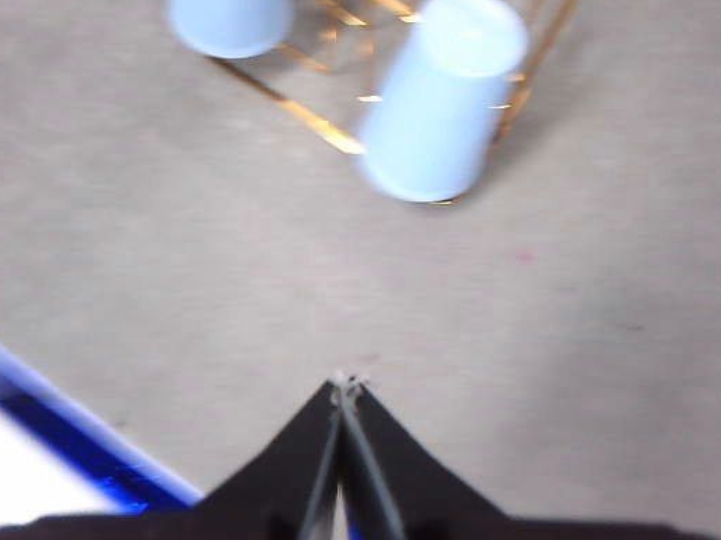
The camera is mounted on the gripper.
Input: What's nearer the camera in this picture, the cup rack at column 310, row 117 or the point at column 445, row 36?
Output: point at column 445, row 36
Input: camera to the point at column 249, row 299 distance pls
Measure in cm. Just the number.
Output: 42
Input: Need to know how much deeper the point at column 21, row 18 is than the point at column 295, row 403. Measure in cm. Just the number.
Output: 6
